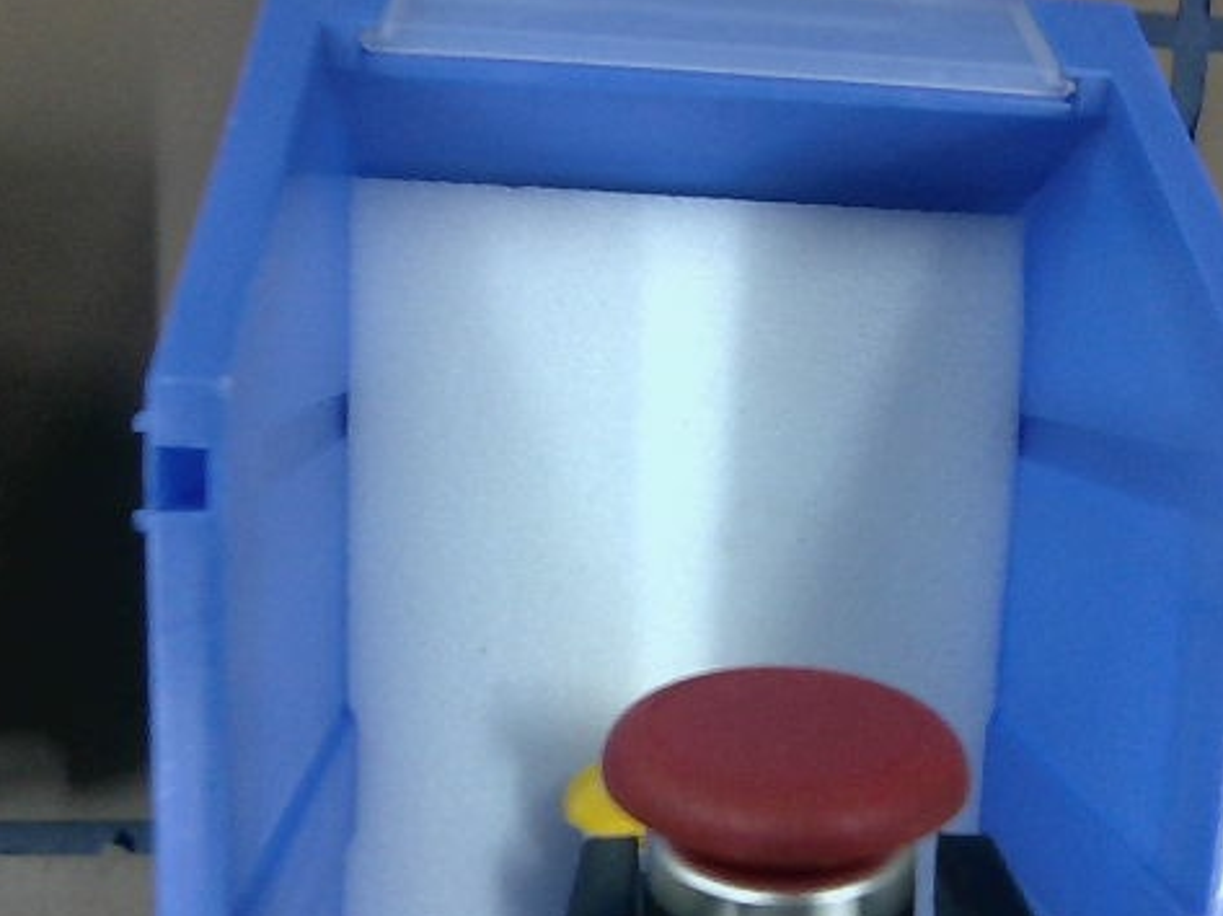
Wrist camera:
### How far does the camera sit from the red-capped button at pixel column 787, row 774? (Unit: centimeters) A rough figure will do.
Around 13 centimeters.

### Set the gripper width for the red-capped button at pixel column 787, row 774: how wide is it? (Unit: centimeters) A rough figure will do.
Around 4 centimeters.

